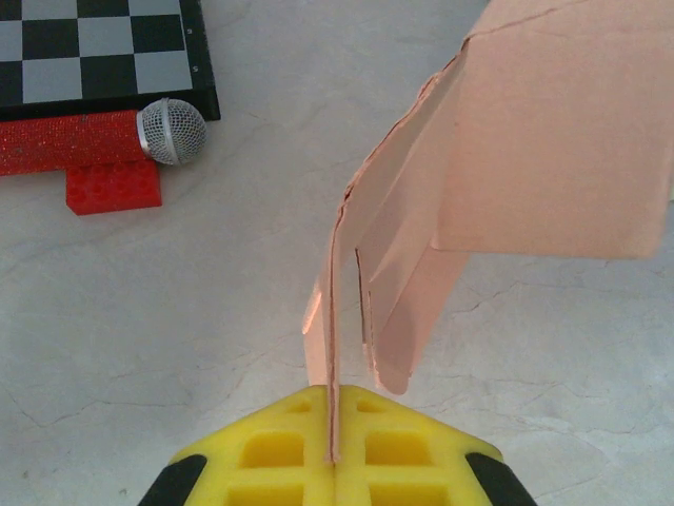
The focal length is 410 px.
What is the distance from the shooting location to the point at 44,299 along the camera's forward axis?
29.4 centimetres

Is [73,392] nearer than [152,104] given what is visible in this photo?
Yes

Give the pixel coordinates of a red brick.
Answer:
(114,190)

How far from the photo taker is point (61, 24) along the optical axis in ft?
1.069

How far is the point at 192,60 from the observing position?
1.092ft

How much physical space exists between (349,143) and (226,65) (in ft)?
0.452

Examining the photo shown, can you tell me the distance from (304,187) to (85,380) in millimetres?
217

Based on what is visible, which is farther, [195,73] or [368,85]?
[368,85]

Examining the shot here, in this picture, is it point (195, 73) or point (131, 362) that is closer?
point (131, 362)

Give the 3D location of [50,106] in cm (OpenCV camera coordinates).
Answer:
(-20.8, -10.9, 30.2)

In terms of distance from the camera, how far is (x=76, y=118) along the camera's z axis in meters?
0.301

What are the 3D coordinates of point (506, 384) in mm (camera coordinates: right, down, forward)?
(137, 101, 321)

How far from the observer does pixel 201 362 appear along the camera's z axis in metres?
0.295

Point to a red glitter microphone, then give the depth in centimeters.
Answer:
(169, 129), 30.0 centimeters

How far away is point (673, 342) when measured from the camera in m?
0.355

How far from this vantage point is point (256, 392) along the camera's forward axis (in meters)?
0.293

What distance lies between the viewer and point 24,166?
11.74 inches

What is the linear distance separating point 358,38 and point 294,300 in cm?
28.2

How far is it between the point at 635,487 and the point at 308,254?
0.305 meters

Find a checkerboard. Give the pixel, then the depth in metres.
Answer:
(95, 53), 0.322 metres
